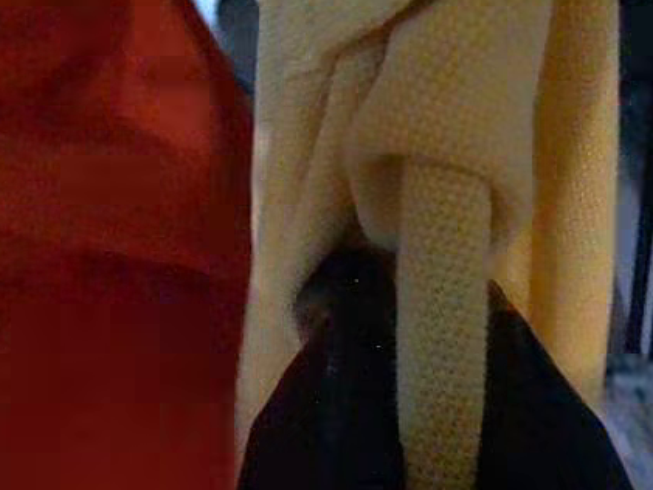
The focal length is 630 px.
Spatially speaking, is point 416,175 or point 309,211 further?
point 309,211

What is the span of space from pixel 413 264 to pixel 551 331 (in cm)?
5.1

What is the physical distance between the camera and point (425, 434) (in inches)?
2.31

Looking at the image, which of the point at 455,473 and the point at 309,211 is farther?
the point at 309,211

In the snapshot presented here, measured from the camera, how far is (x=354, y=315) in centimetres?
6.6

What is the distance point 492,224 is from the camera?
6.7cm

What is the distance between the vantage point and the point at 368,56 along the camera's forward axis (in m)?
0.070

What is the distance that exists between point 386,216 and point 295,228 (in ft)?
0.070

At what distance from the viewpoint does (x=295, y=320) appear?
9.0 centimetres

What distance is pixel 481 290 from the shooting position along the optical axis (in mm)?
61

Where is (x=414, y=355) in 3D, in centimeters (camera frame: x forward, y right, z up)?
(6.0, 0.9, -1.1)

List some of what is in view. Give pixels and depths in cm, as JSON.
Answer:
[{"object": "yellow garment", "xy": [442, 374], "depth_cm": 6.0}]

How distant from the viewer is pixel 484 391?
61 mm

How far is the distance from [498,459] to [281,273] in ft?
0.148

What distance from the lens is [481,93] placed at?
6.0cm

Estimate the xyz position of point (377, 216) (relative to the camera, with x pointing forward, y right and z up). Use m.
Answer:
(0.071, 0.006, 0.003)
